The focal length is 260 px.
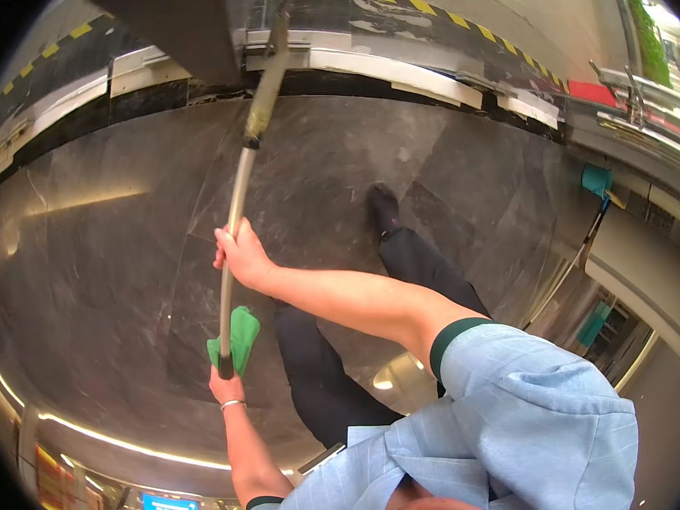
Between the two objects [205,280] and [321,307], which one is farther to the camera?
[205,280]

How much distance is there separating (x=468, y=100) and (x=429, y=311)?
0.880 metres

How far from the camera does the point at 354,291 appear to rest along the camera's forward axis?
0.321 m

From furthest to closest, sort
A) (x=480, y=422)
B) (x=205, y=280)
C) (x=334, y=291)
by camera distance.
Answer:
(x=205, y=280), (x=334, y=291), (x=480, y=422)

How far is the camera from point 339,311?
336 millimetres

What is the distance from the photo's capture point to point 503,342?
193 mm

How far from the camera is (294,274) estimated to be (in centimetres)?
35.5

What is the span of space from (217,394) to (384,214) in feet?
2.432

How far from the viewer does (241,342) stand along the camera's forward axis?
0.651m

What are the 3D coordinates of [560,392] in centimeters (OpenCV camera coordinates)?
(13.9, 8.8, 10.4)

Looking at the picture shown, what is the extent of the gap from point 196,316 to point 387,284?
2.674 feet

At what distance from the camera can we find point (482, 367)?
18.7 centimetres

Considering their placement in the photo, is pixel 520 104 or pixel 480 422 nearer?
pixel 480 422

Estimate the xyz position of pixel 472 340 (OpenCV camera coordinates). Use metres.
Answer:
(0.125, 0.082, 0.214)

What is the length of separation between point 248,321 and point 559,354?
0.728 m

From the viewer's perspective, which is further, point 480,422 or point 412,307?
point 412,307

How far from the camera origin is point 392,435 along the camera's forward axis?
24.9cm

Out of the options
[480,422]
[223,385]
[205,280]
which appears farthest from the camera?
[205,280]

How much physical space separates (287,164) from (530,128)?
117.8cm

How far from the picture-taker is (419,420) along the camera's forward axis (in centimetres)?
24.8

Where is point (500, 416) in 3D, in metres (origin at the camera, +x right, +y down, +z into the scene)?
(0.106, 0.110, 0.127)

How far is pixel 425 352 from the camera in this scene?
0.265 meters

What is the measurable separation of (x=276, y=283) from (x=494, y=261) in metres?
1.319
